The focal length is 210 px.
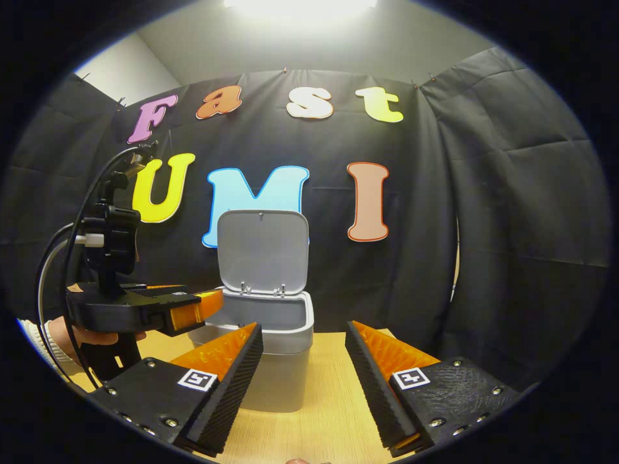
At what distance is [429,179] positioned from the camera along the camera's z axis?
645 mm

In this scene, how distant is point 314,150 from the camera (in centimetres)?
65.0

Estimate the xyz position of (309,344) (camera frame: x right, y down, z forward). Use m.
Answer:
(0.000, 0.174, 0.241)

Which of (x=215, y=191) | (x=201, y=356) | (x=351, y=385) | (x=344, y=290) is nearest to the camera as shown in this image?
(x=201, y=356)

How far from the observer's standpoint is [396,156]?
2.194ft

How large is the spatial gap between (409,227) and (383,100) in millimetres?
641

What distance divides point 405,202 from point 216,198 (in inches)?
25.50

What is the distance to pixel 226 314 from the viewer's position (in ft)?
1.30

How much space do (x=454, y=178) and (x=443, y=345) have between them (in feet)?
2.35

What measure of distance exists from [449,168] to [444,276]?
0.46 m

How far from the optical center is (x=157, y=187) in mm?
612

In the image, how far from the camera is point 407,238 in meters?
0.67

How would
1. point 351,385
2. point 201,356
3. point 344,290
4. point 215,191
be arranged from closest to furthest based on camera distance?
point 201,356 → point 351,385 → point 215,191 → point 344,290

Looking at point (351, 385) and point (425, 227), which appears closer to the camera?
point (351, 385)

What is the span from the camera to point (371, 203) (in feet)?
2.15

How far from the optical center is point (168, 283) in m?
0.62

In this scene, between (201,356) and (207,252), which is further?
(207,252)

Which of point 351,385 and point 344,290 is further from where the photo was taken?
point 344,290

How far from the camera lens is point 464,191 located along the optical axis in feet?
1.83

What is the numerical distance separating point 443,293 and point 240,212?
0.74 m

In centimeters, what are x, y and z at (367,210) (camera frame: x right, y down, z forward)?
(19.3, -8.2, 65.6)

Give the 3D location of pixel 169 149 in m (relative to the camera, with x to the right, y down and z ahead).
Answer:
(-0.566, -0.387, 0.626)

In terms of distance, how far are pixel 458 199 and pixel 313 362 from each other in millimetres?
772
